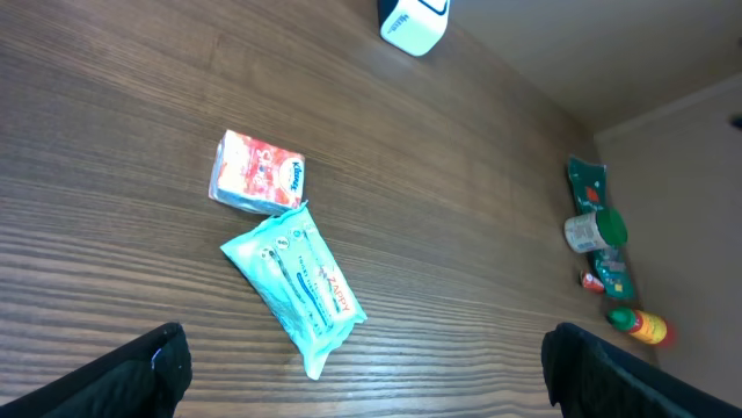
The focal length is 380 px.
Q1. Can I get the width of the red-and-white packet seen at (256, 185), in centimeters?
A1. Approximately 7.3 cm.

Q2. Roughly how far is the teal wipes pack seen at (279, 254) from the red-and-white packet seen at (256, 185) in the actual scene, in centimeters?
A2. Approximately 5.9 cm.

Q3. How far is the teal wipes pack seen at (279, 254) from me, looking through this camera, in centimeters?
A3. Approximately 29.2 cm.

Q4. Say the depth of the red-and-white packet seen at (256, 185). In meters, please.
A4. Approximately 0.301 m.

